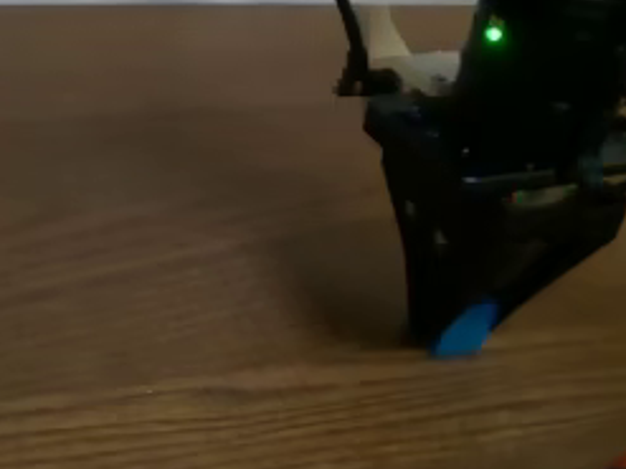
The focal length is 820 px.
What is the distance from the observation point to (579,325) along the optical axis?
422mm

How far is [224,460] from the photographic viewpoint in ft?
1.009

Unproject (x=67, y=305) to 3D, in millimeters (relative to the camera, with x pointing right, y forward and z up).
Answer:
(-109, 352, -31)

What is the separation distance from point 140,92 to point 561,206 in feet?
0.987

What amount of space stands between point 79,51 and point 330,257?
0.250 metres

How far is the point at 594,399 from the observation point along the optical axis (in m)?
0.381

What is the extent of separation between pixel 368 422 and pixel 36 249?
0.171 meters

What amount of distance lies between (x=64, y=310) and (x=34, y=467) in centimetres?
8.2

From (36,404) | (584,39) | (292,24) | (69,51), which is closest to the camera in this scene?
(584,39)

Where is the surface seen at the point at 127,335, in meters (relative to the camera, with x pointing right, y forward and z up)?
(-0.080, 0.347, -0.044)

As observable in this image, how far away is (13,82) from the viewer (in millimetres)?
497

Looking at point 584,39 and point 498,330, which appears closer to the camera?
point 584,39

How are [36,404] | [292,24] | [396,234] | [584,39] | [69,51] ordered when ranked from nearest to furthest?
[584,39], [36,404], [396,234], [69,51], [292,24]

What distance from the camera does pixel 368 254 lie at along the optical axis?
1.414 ft

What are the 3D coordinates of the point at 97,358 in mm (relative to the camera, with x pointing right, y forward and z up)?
(-89, 332, -51)

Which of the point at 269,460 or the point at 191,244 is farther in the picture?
the point at 191,244

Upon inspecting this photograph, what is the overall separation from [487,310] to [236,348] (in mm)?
107

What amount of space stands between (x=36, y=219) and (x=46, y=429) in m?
0.132

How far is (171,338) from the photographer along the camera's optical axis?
351 mm

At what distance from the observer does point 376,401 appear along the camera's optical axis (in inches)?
13.81

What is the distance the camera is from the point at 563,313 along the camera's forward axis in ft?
1.400

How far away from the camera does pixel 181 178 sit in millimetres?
451
